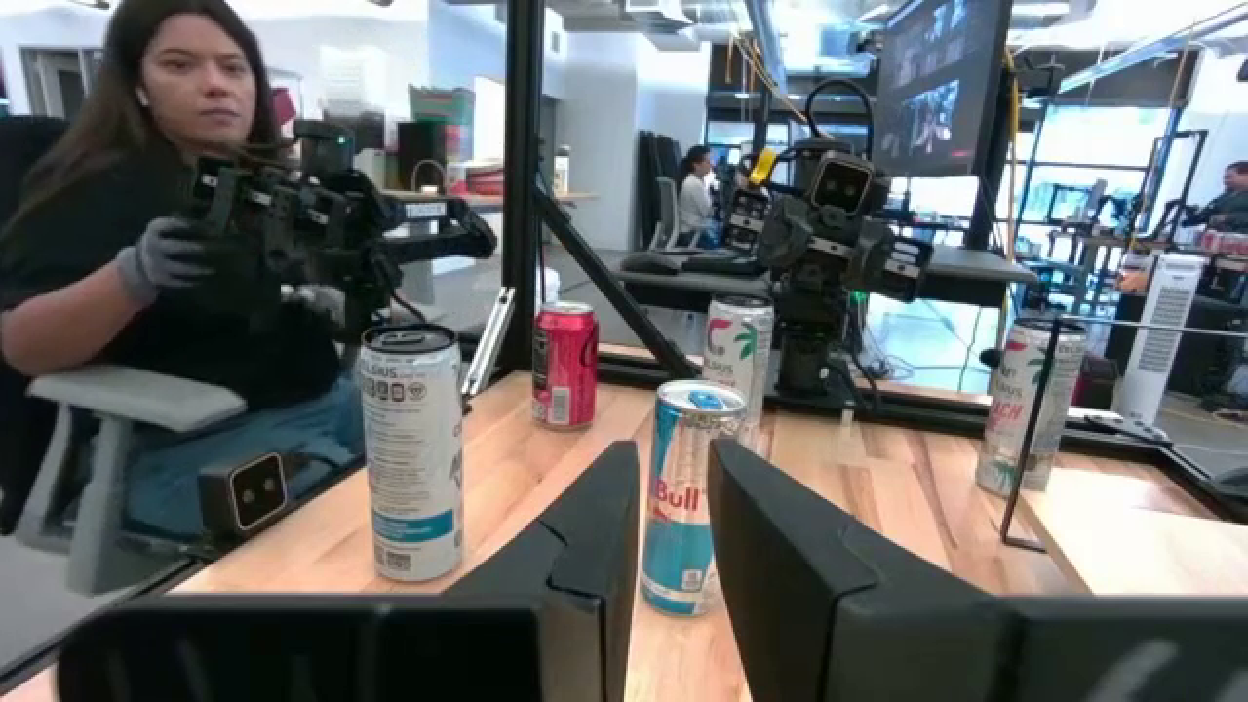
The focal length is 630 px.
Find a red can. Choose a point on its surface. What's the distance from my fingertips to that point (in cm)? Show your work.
Where the fingertips would meet: at (680, 463), depth: about 10.9 cm
Red can: at (566, 334), depth: about 59.8 cm
Forward = object depth - fingertip depth = 59.8 - 10.9 = 48.9 cm
Right of the fingertips: about -6.0 cm
Down from the fingertips: about -3.9 cm
Distance = sqrt(forward^2 + right^2 + down^2) = sqrt(48.9^2 + (-6.0)^2 + (-3.9)^2) = 49.4 cm
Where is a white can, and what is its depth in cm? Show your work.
Pixel: (734, 359)
Opposite edges: (702, 371), (766, 376)
Size in the image = sqrt((766 - 702)^2 + (376 - 371)^2) = 64 px
Actual size: about 5.6 cm
Distance from the camera = focal length * actual size / size in the image = 630 * 5.6 / 64 = 55.1 cm
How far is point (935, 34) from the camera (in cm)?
110.5
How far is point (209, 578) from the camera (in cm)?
37.5
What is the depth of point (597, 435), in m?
0.62
